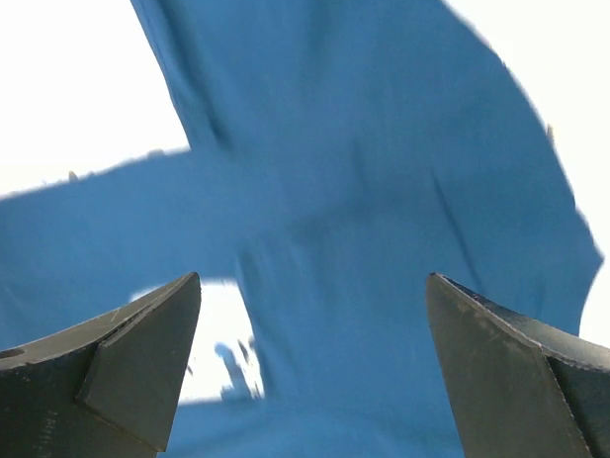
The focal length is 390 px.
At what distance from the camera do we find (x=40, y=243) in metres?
0.366

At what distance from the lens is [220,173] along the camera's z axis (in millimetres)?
294

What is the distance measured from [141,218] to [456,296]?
278mm

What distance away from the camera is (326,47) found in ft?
0.815

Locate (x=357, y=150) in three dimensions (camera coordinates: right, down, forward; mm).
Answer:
(35, -52, 260)

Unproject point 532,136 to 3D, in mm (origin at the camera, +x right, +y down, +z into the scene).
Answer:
(136, -55, 227)

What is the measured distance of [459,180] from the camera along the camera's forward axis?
0.246 meters

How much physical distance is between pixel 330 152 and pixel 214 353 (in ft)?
0.668

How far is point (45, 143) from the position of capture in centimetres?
33.2

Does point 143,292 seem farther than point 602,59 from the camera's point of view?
Yes

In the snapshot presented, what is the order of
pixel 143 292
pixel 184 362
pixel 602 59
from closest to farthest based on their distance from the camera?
1. pixel 184 362
2. pixel 602 59
3. pixel 143 292

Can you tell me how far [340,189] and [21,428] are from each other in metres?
0.229

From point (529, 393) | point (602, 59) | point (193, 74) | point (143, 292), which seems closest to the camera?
point (529, 393)

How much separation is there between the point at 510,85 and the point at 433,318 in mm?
162

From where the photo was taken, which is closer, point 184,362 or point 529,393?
point 529,393

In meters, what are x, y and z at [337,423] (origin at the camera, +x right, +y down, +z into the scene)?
(0.028, 0.165, 0.324)

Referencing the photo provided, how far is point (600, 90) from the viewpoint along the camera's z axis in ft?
0.696

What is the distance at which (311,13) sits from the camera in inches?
9.63

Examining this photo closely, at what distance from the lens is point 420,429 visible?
300 mm

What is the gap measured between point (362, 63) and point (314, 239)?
123mm

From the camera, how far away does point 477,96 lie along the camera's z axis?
231 millimetres

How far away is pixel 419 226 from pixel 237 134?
0.143m

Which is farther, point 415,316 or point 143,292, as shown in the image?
point 143,292
